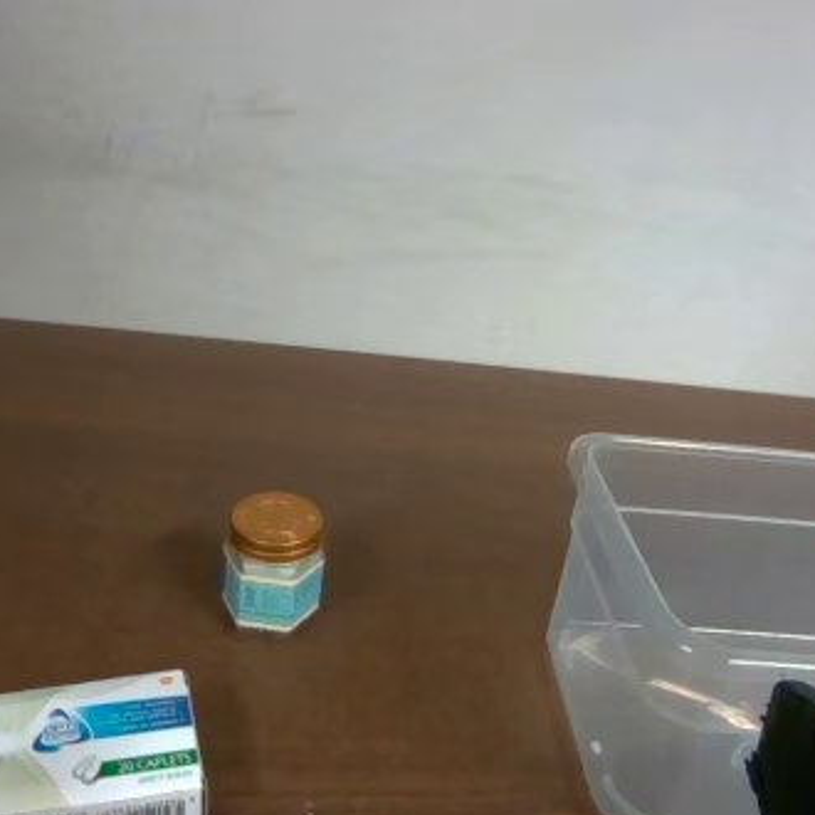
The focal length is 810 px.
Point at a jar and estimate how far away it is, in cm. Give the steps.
Location: (280, 527)
Edges: (270, 631), (277, 492)
Size in the image = sqrt((277 - 270)^2 + (631 - 492)^2) = 139 px
Physical size ≈ 6.1 cm
Distance from the camera = focal length * physical size / size in the image = 810 * 6.1 / 139 = 35.5 cm
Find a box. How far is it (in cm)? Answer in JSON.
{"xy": [92, 744], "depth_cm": 26.0}
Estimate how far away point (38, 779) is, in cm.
24.8
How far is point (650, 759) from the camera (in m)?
0.265
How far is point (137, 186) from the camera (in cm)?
57.0
